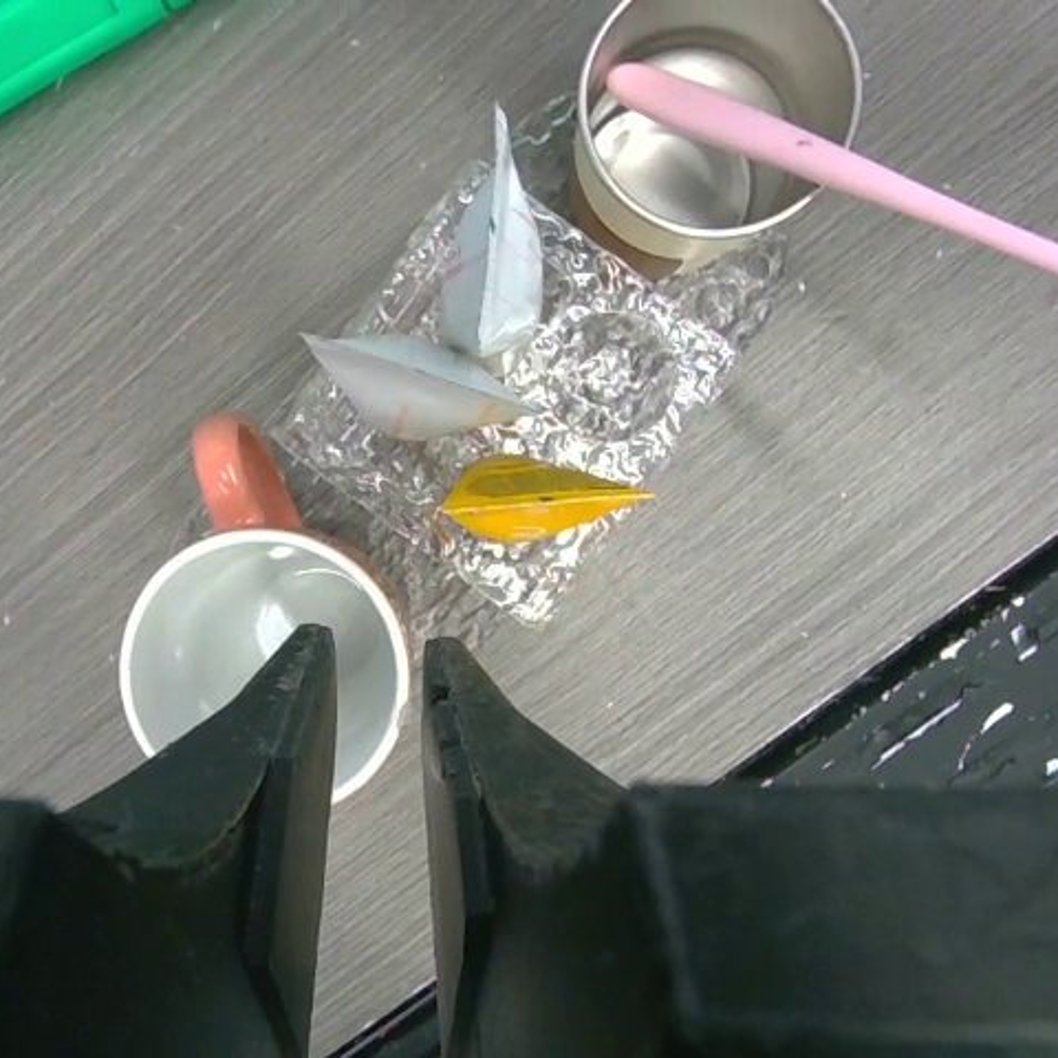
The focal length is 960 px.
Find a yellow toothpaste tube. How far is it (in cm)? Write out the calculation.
Position in the image: (536, 497)
Edge pixels: (536, 541), (554, 465)
Size in the image = √((554 - 536)² + (541 - 465)²) = 78 px
Real size ≈ 1.9 cm
Depth = focal length × real size / size in the image = 960 × 1.9 / 78 = 23.4 cm
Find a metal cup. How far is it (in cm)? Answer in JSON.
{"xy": [832, 67], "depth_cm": 26.8}
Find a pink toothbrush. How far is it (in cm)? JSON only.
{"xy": [891, 197], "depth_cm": 24.3}
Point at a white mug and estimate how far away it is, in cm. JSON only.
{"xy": [208, 640], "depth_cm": 31.3}
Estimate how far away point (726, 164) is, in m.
0.340
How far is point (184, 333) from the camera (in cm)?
36.8
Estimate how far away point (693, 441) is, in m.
0.353
